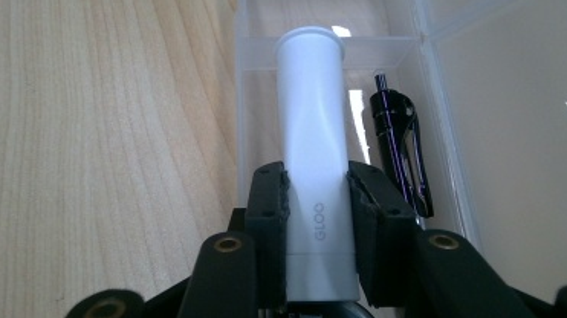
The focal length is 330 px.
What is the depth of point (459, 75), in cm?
14.5
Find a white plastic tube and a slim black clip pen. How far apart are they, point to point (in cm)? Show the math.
White plastic tube: at (321, 272), depth: about 7.7 cm
Slim black clip pen: at (392, 106), depth: about 12.8 cm
Gap in the image plane: about 5.8 cm
Depth gap = 12.8 - 7.7 = 5.1 cm
Total distance = sqrt(gap in the image plane^2 + depth gap^2) = sqrt(5.8^2 + 5.1^2) = 7.7 cm
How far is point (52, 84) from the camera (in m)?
0.13
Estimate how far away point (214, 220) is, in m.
0.12
